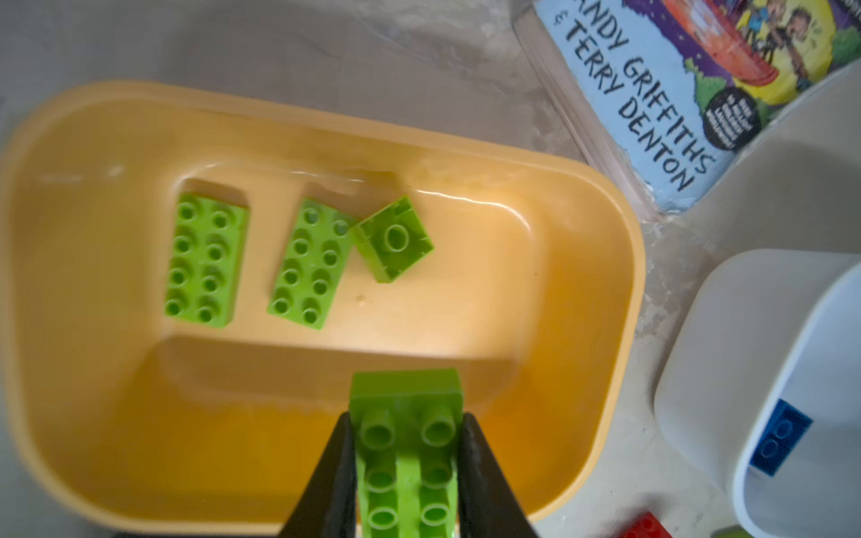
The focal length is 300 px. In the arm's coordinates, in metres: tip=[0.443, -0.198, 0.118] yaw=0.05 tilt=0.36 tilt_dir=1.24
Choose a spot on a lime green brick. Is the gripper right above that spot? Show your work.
Lime green brick: pixel (404, 392)
Spot straight below the gripper: (417, 431)
Error right in the image ~ -0.005 m
Error up in the image ~ 0.020 m
Image right, in the arm's axes = (cos(yaw), sin(yaw)) = (cos(0.05), sin(0.05)) = (0.999, 0.050)
Image up, in the arm's axes = (-sin(yaw), cos(yaw)) = (-0.050, 0.999)
Move = error right * image right + error up * image up = -0.005 * (0.999, 0.050) + 0.020 * (-0.050, 0.999) = (-0.006, 0.020) m
New position = tip + move = (0.443, -0.198) + (-0.006, 0.020) = (0.437, -0.178) m
Distance to move = sqrt((-0.006)**2 + 0.020**2) = 0.021 m
Lined up (within 0.02 m)? 0.021 >= 0.02, so no
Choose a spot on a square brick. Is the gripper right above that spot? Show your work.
Square brick: pixel (393, 237)
Spot straight below the gripper: (417, 431)
Error right in the image ~ -0.002 m
Error up in the image ~ 0.053 m
Image right, in the arm's axes = (cos(yaw), sin(yaw)) = (cos(0.05), sin(0.05)) = (0.999, 0.050)
Image up, in the arm's axes = (-sin(yaw), cos(yaw)) = (-0.050, 0.999)
Move = error right * image right + error up * image up = -0.002 * (0.999, 0.050) + 0.053 * (-0.050, 0.999) = (-0.005, 0.053) m
New position = tip + move = (0.443, -0.198) + (-0.005, 0.053) = (0.438, -0.145) m
Distance to move = sqrt((-0.005)**2 + 0.053**2) = 0.053 m
Lined up (within 0.02 m)? 0.053 >= 0.02, so no
